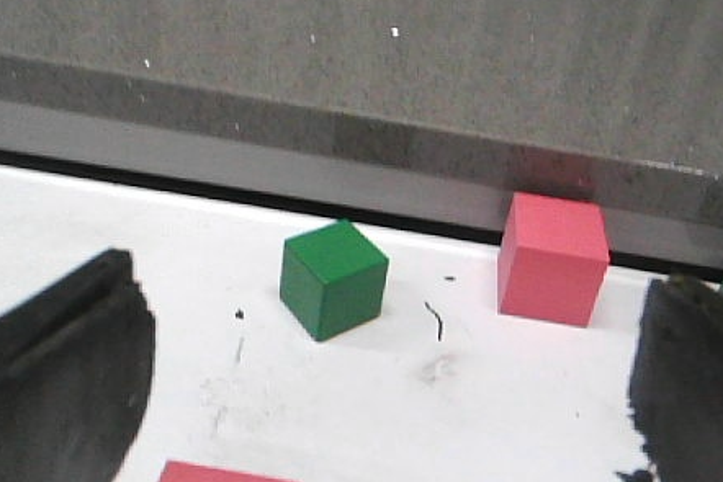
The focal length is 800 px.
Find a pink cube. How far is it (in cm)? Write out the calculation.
Pixel: (552, 262)
Opposite edges: (543, 320), (564, 200)
Apparent size = √((564 − 543)² + (320 − 200)²) = 122 px
Physical size ≈ 8.1 cm
Depth = focal length × physical size ÷ apparent size = 800 × 8.1 ÷ 122 = 53.1 cm
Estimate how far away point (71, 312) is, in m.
0.09
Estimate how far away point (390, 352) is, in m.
0.50
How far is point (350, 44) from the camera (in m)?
0.65
